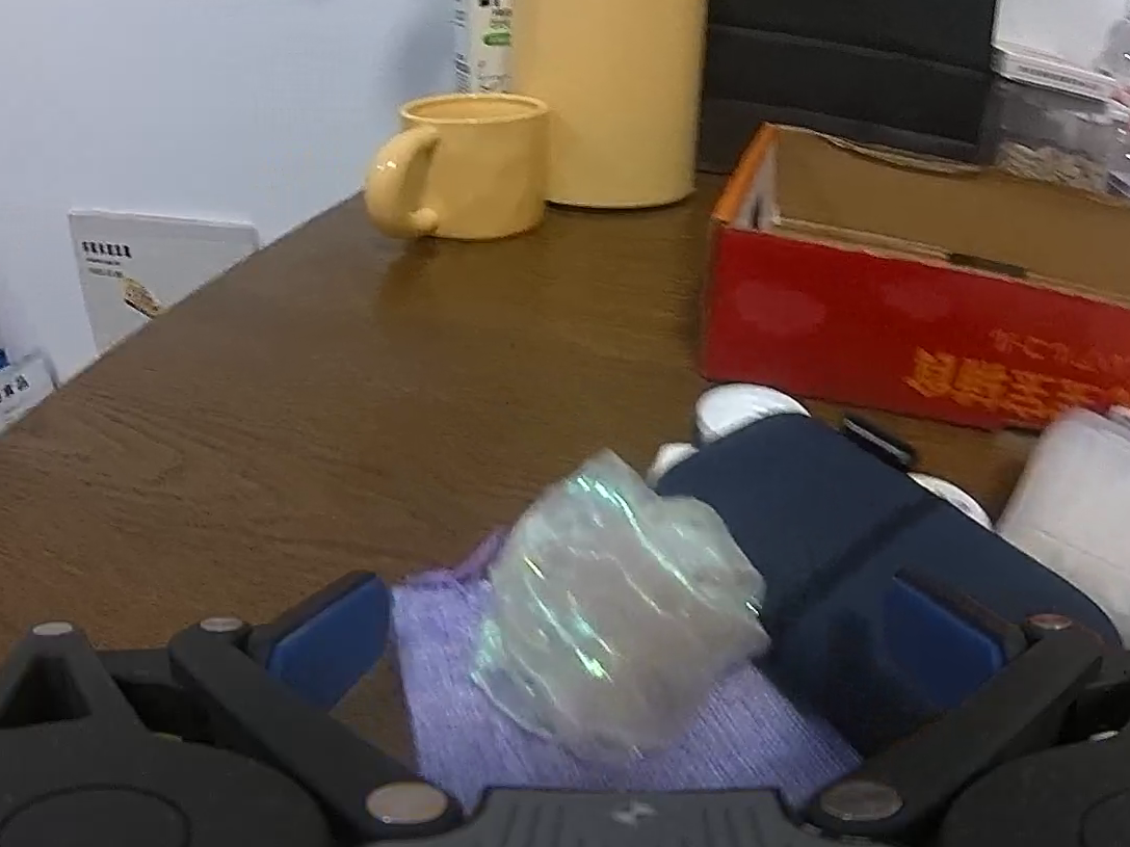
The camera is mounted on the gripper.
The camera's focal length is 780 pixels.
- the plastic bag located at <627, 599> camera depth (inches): 6.0
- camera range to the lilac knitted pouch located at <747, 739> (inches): 6.9
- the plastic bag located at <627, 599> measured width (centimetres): 6.8
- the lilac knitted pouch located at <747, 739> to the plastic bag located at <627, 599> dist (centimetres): 5.7
